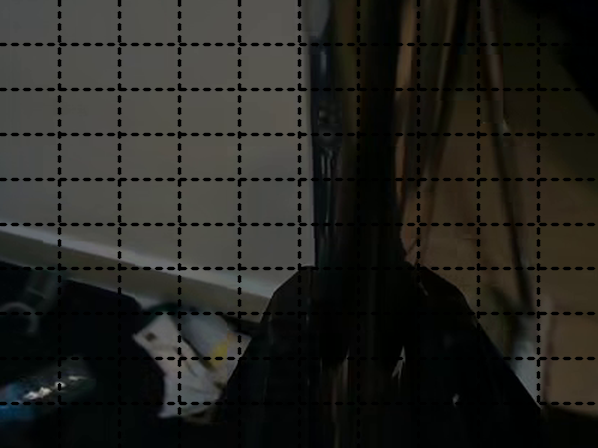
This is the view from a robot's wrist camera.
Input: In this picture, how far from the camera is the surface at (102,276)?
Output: 88.7 cm
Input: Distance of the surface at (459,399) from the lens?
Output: 6.9 cm
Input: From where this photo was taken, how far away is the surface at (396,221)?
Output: 7.9 cm
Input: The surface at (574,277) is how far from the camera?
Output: 90.0 cm
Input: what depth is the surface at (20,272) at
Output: 92.0 cm
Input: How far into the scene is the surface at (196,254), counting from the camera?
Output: 80.1 cm
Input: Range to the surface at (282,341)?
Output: 7.7 cm
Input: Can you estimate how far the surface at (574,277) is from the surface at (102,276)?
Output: 72.9 cm
